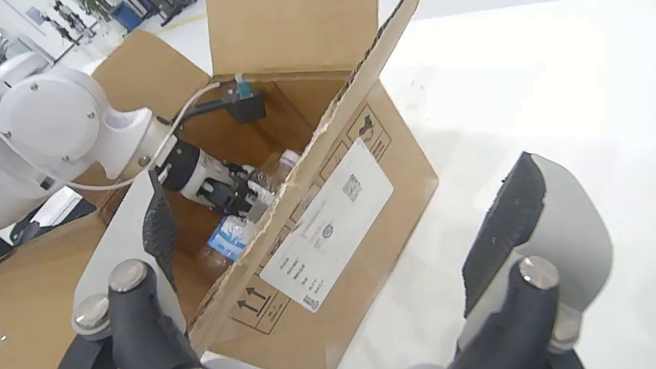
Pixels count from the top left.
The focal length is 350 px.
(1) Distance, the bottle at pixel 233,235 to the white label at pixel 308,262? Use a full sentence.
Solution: As the crow flies, the bottle at pixel 233,235 to the white label at pixel 308,262 is 5.6 inches.
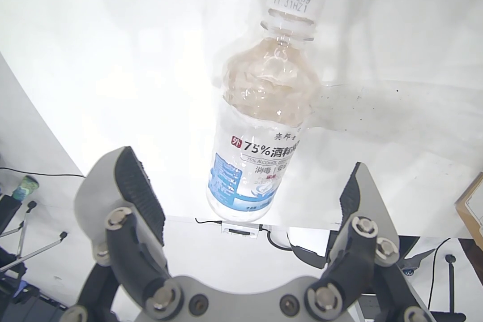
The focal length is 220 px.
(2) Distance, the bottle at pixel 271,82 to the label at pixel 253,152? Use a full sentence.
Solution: As the crow flies, the bottle at pixel 271,82 to the label at pixel 253,152 is 1.8 inches.
